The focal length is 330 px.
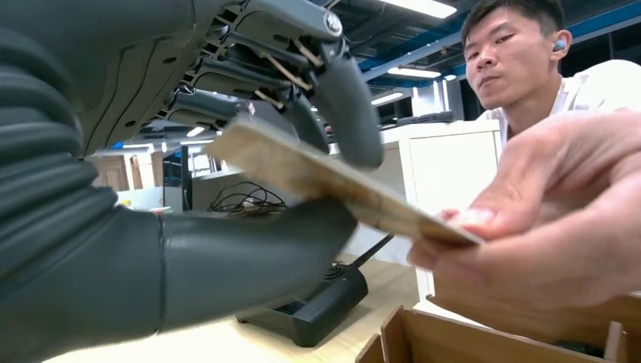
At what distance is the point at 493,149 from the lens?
0.45 meters

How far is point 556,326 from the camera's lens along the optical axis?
0.17 m

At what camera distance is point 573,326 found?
0.16 m

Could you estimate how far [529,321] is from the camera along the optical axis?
17.5 cm

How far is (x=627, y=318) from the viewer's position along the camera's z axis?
147mm
